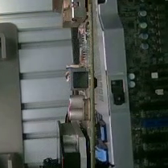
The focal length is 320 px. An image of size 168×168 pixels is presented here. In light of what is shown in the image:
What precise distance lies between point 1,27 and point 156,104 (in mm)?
222

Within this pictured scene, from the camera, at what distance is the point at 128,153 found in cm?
25.3

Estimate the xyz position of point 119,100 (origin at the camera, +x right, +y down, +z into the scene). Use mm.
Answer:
(27, 13, 251)

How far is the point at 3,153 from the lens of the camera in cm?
40.3

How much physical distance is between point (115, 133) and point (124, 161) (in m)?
0.024

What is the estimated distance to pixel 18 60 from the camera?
40.8 centimetres

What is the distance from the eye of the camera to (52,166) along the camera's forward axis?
0.486 feet

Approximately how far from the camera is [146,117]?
1.328 feet

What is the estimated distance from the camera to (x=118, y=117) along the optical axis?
0.252m

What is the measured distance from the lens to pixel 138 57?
0.404 m

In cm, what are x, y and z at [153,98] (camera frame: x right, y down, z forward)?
(8.7, 1.8, 40.5)

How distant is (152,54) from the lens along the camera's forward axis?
40.5cm

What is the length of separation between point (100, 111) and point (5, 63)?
169 mm

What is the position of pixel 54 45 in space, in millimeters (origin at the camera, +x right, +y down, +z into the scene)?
(-39, -51, 414)

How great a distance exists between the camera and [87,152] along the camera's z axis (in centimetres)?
14.6
